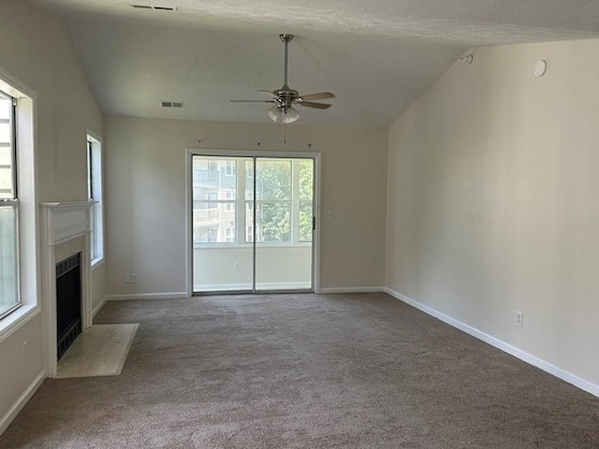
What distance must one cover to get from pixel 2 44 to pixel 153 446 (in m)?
2.45

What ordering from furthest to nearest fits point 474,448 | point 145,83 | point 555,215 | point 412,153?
1. point 412,153
2. point 145,83
3. point 555,215
4. point 474,448

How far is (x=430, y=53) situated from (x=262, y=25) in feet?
7.11

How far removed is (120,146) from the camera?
18.1 feet

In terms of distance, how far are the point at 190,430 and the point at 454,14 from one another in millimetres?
2819

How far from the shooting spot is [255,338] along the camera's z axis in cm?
414

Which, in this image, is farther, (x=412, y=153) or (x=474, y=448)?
(x=412, y=153)

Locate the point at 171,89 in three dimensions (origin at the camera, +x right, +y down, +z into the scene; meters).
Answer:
(-1.50, -1.58, 4.94)

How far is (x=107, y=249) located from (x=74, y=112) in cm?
213

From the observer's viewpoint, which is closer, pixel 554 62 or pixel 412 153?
pixel 554 62

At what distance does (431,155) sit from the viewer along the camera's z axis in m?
5.12

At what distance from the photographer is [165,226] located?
225 inches

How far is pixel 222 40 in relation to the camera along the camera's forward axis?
4.06m

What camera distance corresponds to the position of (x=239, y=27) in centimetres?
310

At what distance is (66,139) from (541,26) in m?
3.68

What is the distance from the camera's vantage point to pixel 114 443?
232cm

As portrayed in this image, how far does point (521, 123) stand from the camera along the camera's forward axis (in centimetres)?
374

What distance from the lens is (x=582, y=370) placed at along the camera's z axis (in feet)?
10.4

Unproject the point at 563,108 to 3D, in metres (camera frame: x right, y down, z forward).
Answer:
(2.02, -0.89, 3.33)

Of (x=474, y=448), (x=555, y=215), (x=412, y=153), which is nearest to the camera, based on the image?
(x=474, y=448)

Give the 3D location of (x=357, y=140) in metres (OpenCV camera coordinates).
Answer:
(0.83, -1.22, 6.22)

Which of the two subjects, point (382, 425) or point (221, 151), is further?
point (221, 151)

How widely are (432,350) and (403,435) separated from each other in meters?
1.56
